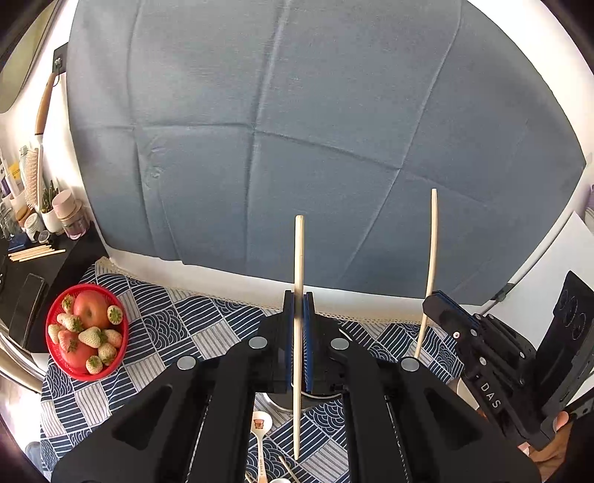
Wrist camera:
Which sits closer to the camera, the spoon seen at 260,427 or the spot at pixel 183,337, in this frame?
The spoon seen at 260,427
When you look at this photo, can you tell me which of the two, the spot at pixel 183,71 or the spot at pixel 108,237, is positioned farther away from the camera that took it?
The spot at pixel 108,237
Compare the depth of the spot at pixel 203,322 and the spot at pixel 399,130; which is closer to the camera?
The spot at pixel 399,130
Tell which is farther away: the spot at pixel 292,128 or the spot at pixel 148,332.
The spot at pixel 148,332
